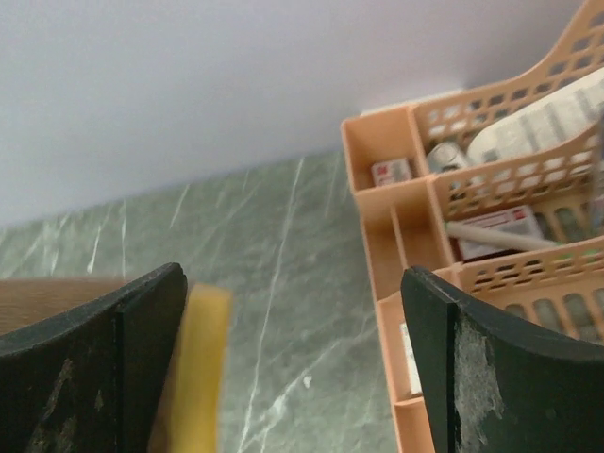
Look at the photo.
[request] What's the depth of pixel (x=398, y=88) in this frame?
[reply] about 16.7 inches
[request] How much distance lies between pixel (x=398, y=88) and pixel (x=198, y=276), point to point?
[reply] about 11.6 inches
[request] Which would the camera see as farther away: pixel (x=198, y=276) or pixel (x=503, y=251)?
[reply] pixel (x=198, y=276)
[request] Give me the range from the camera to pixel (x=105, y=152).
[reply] about 18.5 inches
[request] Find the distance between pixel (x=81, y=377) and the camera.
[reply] about 3.2 inches
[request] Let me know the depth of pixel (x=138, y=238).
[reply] about 19.7 inches
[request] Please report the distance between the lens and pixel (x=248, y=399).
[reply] about 14.7 inches
